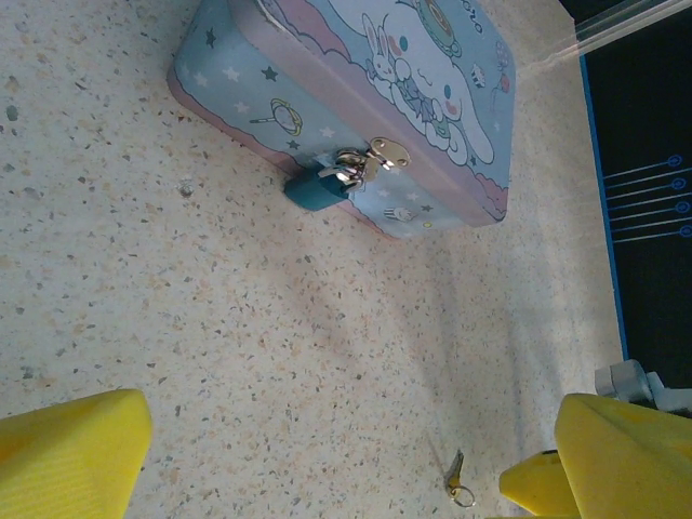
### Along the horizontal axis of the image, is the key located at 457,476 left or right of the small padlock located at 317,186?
right

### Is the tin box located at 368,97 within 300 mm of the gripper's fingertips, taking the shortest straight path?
yes

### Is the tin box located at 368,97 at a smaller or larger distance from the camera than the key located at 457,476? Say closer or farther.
closer

